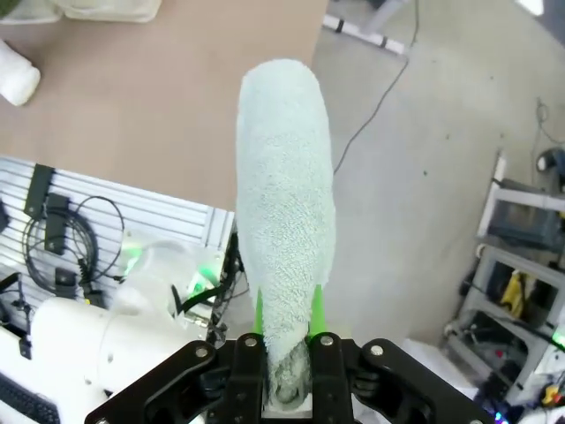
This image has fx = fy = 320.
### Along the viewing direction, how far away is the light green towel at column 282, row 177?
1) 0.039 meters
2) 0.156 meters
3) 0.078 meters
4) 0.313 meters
2

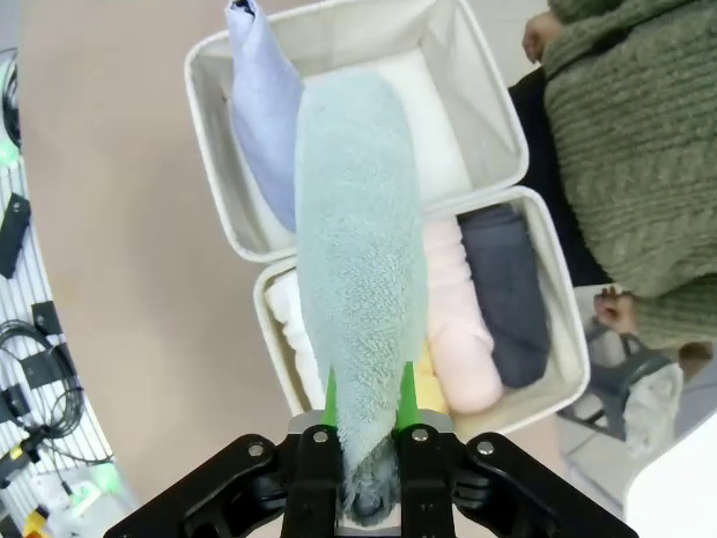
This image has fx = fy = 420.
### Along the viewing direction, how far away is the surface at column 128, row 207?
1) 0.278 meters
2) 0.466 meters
2

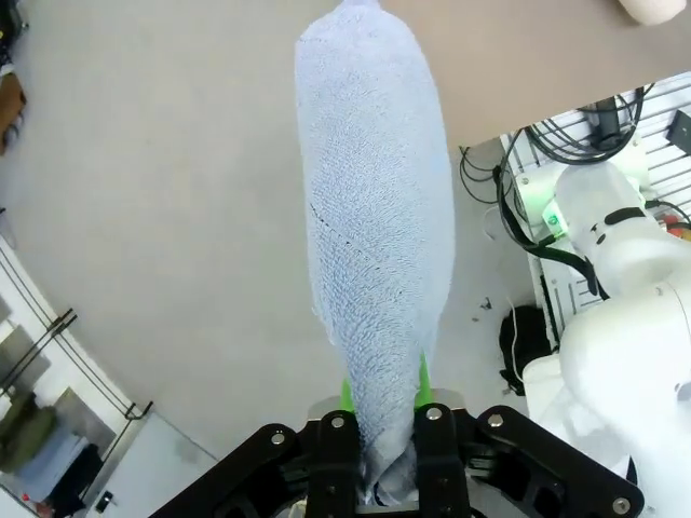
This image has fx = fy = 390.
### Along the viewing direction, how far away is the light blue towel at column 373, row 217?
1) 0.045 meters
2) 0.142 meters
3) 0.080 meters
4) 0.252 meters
2

